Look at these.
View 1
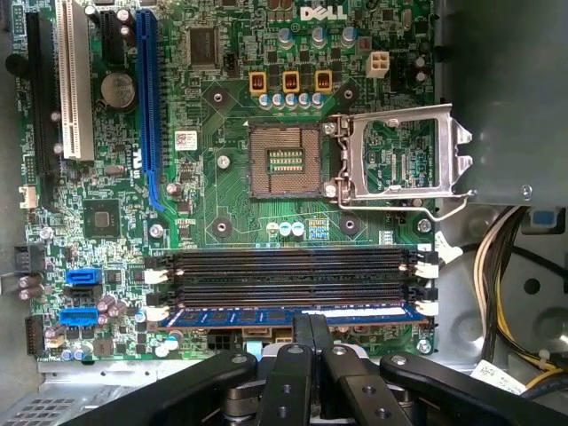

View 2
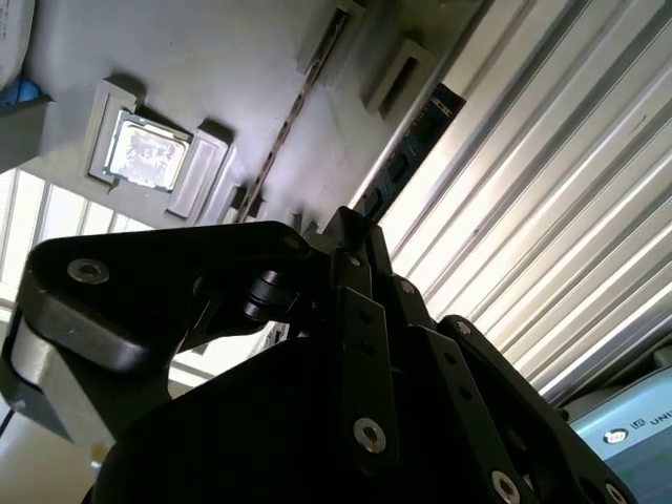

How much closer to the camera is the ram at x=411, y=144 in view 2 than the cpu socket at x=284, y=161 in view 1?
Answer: 65 millimeters
